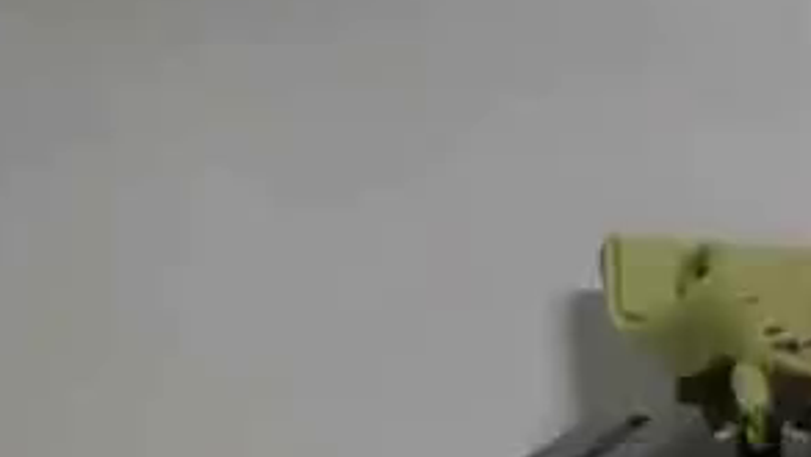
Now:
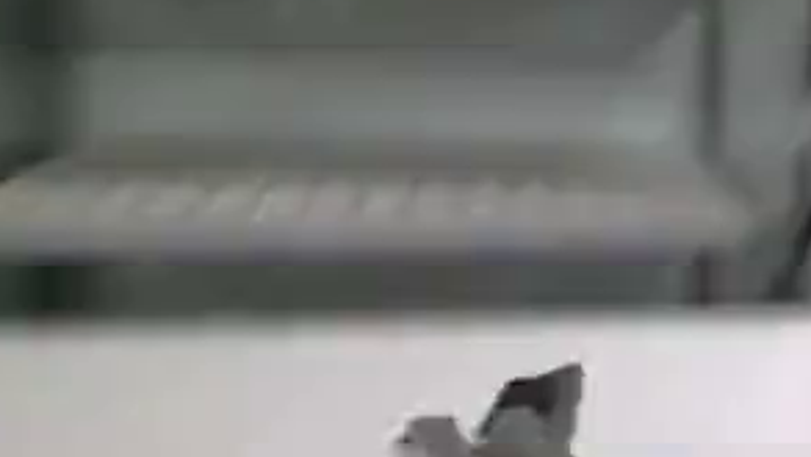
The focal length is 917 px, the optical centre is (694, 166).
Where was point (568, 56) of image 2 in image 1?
out of view
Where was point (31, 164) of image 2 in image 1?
out of view
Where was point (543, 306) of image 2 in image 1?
out of view
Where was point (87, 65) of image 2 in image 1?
out of view
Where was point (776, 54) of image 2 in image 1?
out of view
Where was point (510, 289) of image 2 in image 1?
out of view
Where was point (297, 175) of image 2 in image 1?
out of view
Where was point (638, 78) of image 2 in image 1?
out of view
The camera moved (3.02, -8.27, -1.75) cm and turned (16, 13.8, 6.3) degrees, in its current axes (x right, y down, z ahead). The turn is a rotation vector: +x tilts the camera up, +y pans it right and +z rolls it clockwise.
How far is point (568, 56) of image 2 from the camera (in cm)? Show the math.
Same point in image 1: out of view, so can't triangulate
Depth by eye ≈ 141.1 cm
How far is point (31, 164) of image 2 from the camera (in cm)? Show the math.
Same point in image 1: out of view, so can't triangulate
Depth by eye ≈ 115.6 cm
